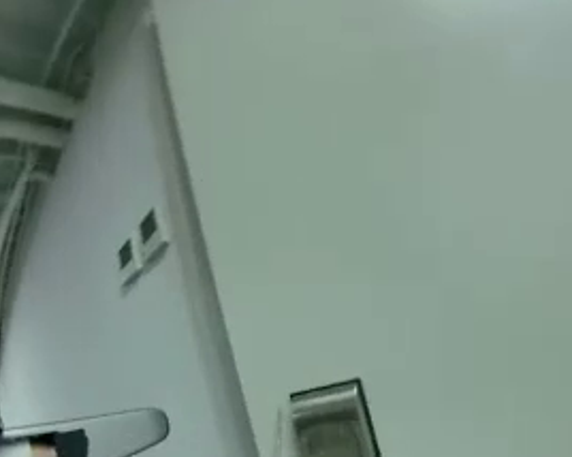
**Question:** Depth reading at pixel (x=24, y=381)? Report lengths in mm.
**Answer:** 1177

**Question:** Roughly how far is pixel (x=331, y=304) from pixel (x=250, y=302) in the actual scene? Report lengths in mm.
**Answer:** 84

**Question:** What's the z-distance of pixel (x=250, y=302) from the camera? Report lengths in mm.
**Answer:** 297

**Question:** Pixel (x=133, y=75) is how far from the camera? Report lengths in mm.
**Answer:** 783

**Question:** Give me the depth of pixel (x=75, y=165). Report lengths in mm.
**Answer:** 962

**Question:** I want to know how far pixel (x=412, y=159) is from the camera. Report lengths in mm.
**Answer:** 249

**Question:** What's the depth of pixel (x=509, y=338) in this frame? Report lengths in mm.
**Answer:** 179

